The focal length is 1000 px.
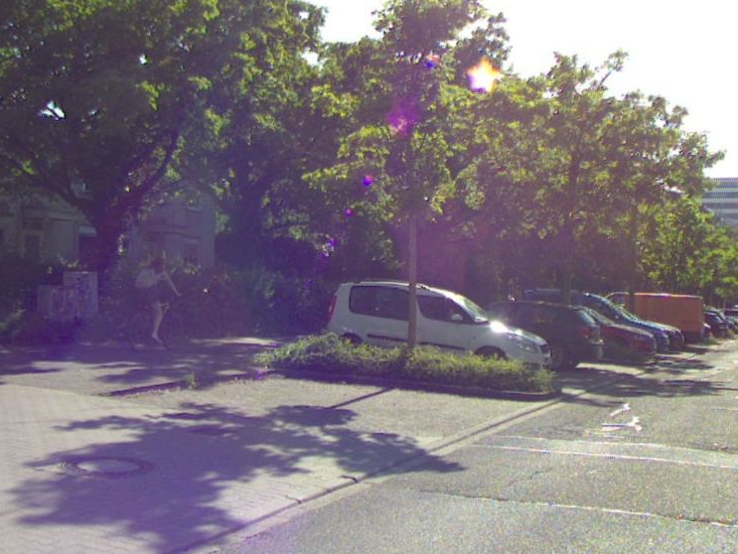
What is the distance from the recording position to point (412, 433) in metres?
10.4

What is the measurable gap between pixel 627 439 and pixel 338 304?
853 cm

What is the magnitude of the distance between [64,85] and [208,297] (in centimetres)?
648

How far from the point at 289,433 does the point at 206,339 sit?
1195 centimetres

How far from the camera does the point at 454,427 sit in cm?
1120

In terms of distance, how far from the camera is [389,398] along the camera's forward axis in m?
13.6

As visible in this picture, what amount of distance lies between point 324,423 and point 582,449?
2.63 meters

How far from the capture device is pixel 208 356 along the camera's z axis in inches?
691

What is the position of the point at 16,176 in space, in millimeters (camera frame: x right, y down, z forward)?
(-9963, -2728, 27550)

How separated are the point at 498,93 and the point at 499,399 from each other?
181 inches

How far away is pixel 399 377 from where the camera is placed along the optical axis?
1555 cm

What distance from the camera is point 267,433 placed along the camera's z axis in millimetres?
9667

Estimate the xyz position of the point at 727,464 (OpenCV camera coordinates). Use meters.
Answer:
(3.17, 1.62, 9.17)

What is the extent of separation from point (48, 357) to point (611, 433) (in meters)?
8.86

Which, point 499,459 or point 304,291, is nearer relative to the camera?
point 499,459

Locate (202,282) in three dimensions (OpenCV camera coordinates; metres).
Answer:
(-4.01, 0.12, 23.71)

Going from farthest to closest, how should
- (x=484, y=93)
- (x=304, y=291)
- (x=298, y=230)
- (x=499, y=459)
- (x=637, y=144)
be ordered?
(x=298, y=230) → (x=304, y=291) → (x=637, y=144) → (x=484, y=93) → (x=499, y=459)

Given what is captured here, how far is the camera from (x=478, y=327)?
1745cm

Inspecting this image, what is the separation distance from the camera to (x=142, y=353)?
682 inches

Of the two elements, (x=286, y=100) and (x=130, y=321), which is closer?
(x=130, y=321)

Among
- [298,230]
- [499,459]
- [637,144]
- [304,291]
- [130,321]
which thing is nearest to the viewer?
[499,459]

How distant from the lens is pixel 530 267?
57241 millimetres

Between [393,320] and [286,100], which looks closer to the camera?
[393,320]
